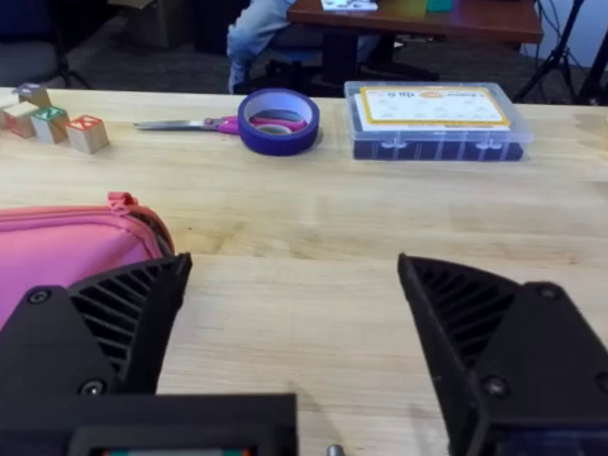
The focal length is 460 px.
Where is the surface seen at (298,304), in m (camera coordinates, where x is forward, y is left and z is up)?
(0.364, 0.005, -0.060)

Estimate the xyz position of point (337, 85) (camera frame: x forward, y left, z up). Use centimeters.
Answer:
(144.7, -10.4, 44.6)

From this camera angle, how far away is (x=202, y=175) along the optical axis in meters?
0.492

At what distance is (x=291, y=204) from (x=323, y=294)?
118mm

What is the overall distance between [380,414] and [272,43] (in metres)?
2.124

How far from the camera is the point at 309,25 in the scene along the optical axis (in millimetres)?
1333

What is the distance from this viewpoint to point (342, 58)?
140.6cm

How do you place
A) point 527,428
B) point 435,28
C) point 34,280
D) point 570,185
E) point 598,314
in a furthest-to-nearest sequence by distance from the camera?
point 435,28
point 570,185
point 598,314
point 34,280
point 527,428

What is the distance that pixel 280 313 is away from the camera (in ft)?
1.172

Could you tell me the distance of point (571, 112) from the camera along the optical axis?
61.9cm

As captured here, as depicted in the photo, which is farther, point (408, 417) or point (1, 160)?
point (1, 160)

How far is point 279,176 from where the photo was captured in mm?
494

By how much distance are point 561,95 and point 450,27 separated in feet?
5.285

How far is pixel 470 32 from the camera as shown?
1.258 metres

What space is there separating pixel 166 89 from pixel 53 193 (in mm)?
2362

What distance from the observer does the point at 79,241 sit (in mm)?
299

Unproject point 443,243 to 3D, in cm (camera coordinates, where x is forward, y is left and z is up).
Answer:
(42.0, -12.5, -1.4)

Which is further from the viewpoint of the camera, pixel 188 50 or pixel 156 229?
pixel 188 50

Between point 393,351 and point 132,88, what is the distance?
2.677 metres

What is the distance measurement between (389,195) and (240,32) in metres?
1.837

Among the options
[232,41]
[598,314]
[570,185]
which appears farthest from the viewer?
[232,41]

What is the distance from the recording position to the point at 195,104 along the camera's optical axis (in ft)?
2.019

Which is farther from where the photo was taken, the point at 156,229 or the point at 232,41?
the point at 232,41
